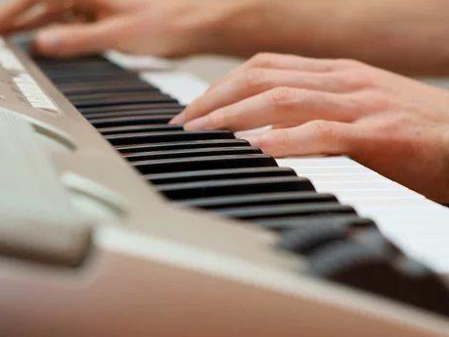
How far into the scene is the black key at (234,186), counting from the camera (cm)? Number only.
60.3
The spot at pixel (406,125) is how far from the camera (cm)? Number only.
75.2
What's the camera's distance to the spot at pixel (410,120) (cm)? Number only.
75.7
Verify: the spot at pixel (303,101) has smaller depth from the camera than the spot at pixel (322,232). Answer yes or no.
No.
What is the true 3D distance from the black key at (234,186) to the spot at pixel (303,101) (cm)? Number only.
14.8
